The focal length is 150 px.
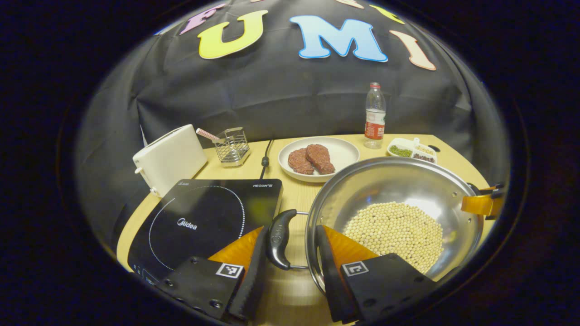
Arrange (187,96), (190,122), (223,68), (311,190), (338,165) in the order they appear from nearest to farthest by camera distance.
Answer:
(311,190) < (338,165) < (223,68) < (187,96) < (190,122)

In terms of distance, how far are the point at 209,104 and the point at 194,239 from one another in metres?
0.56

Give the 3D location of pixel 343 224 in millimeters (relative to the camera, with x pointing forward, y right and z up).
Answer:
(191, 79, -101)

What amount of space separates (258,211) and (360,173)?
164 mm

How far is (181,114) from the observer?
49.5 cm

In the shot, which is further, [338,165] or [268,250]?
[338,165]

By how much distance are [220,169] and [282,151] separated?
0.721ft

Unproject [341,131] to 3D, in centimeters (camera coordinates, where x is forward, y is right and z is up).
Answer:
(53.0, 20.0, 15.5)

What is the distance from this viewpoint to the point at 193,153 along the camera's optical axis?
40.9cm

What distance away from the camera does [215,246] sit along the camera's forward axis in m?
0.14

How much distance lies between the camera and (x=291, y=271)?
0.15 metres

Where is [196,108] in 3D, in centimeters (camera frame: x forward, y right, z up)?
(48.7, -41.0, 28.3)

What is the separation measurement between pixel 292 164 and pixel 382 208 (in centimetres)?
23.8

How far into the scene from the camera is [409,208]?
180mm

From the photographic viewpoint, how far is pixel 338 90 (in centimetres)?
43.9

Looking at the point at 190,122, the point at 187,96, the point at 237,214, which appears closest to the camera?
the point at 237,214

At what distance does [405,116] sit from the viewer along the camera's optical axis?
1.401 feet

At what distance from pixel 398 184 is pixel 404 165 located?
42 millimetres

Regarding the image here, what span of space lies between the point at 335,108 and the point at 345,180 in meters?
0.40

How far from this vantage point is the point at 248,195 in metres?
0.22

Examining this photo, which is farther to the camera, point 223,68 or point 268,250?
point 223,68

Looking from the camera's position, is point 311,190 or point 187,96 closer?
point 311,190

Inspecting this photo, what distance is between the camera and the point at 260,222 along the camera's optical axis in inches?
6.87
